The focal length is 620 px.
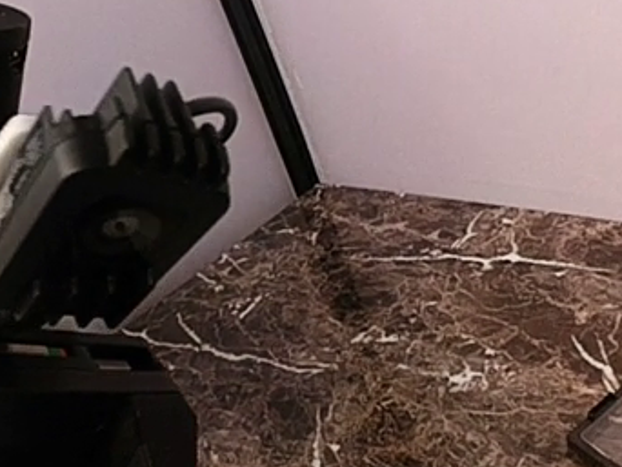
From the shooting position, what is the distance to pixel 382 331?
0.56 m

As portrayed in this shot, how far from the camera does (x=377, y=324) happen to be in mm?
567

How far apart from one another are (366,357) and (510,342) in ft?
0.41

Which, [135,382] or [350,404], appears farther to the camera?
[350,404]

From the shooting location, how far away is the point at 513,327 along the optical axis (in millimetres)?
503

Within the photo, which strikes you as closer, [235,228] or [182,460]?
[182,460]

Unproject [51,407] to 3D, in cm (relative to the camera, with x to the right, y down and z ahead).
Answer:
(-6.0, 4.2, 13.5)

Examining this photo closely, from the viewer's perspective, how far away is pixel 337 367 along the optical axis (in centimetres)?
53.2

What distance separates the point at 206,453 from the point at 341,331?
0.17m

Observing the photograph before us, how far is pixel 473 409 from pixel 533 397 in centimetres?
4.6

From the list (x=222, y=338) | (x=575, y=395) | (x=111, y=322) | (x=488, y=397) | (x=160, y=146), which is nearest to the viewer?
(x=160, y=146)

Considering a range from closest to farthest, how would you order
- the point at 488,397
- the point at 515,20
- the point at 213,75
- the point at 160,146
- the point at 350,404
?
the point at 160,146 → the point at 488,397 → the point at 350,404 → the point at 515,20 → the point at 213,75

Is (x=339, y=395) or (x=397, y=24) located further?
(x=397, y=24)

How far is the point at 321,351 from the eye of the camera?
55.8 cm

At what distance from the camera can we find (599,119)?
1.786 ft

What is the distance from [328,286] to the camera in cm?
65.1

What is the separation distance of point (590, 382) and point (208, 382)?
335 mm

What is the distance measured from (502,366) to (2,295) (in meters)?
0.43

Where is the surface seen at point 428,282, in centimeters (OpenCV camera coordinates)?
(11.4, 4.7, 59.7)

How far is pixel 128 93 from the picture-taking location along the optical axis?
4.07 inches

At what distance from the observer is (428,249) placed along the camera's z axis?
0.65 m

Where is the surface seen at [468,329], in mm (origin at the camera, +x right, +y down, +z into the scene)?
(135, 82, 519)

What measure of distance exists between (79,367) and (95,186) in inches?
2.92
